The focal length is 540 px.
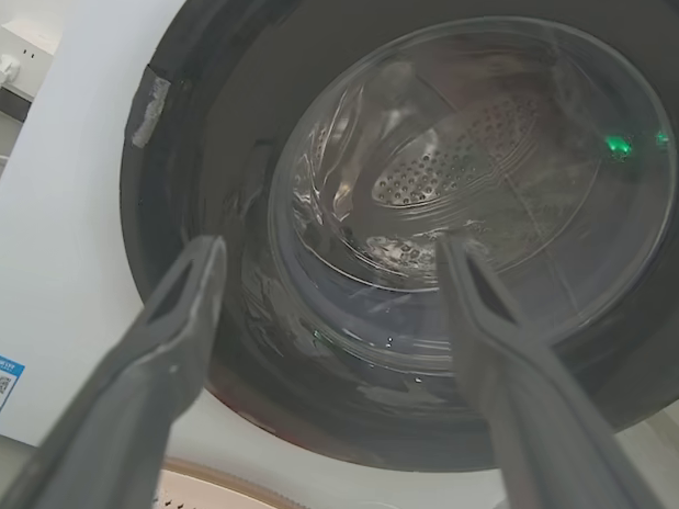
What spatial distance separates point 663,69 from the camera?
341 millimetres

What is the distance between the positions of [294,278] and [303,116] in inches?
5.66

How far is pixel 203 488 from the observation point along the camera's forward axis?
0.547m

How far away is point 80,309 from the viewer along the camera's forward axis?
0.469 meters

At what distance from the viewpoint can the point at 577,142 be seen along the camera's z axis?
413mm

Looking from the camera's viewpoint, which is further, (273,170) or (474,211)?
(474,211)

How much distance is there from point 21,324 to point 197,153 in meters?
0.259

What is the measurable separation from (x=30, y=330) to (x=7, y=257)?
3.19 inches

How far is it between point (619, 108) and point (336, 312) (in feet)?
0.914

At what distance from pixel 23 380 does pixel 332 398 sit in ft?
0.984

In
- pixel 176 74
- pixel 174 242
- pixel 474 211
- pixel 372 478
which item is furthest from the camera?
pixel 372 478

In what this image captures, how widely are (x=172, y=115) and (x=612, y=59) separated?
292 millimetres

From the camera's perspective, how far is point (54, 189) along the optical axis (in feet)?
1.313

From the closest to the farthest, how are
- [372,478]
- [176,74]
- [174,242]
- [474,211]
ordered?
[176,74]
[174,242]
[474,211]
[372,478]

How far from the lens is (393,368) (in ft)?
1.631

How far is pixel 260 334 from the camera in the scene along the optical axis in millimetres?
455

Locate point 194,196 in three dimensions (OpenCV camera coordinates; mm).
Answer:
(-102, -41, 376)

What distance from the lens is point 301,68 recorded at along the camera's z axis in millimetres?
342

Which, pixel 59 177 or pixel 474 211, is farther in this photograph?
pixel 474 211

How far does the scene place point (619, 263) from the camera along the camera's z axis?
17.76 inches

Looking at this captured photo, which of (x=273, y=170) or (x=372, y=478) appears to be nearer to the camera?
(x=273, y=170)

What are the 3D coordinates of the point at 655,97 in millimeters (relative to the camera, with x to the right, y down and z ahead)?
(215, -107, 354)

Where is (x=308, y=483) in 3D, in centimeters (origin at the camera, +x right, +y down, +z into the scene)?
(-3.5, 25.9, 62.6)
